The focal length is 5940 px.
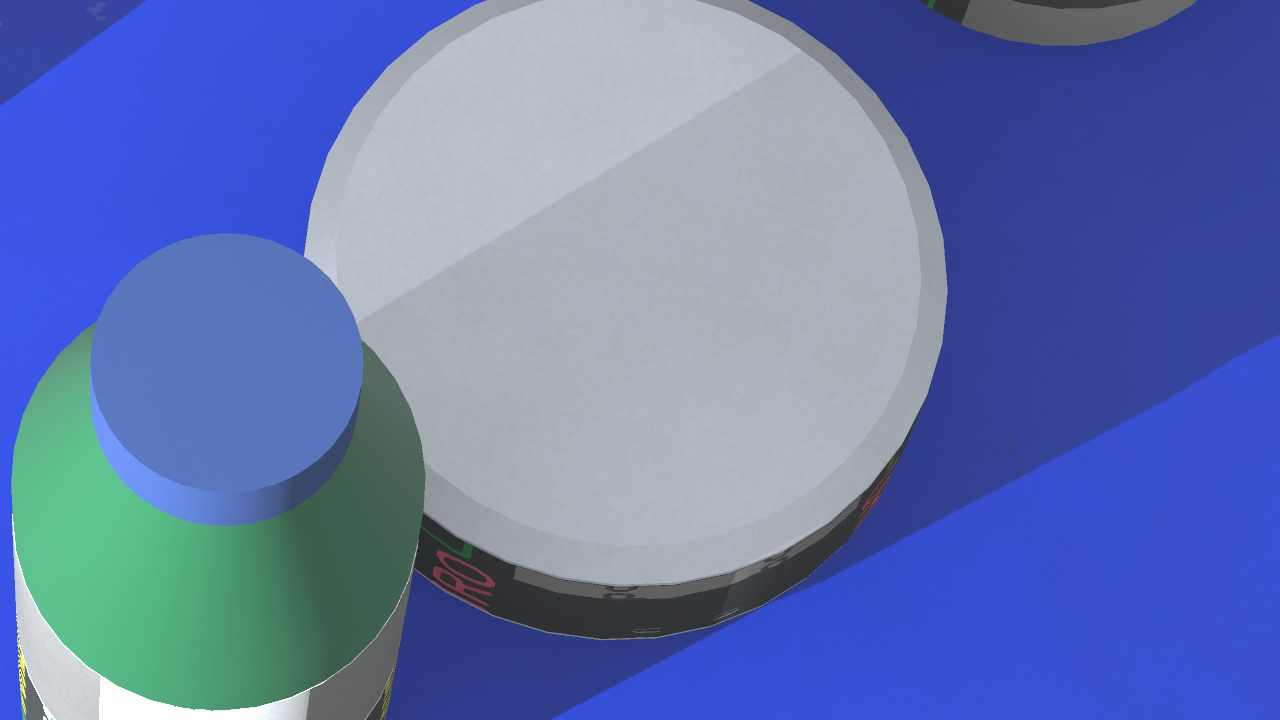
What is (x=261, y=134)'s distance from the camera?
0.816 meters

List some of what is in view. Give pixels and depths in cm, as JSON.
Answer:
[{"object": "bottle", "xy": [215, 501], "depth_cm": 65.2}]

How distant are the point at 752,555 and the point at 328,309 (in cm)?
12.8

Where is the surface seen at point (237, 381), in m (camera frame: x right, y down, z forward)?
(-0.044, 0.002, 0.653)

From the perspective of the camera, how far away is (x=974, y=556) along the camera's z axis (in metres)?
0.806

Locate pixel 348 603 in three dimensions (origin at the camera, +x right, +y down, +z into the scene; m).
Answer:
(-0.034, 0.028, 0.687)

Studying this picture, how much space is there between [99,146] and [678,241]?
8.7cm

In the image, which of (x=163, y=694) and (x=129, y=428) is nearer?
(x=129, y=428)

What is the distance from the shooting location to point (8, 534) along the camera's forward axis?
0.795m

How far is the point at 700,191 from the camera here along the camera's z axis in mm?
782

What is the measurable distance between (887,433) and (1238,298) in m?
0.070

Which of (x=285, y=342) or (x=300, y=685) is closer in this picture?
(x=285, y=342)

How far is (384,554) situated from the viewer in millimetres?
688

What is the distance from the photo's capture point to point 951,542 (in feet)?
2.646

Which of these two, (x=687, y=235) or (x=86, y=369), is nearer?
(x=86, y=369)

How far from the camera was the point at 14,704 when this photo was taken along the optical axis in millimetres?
788

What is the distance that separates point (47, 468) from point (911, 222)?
0.484ft

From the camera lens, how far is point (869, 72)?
827 millimetres
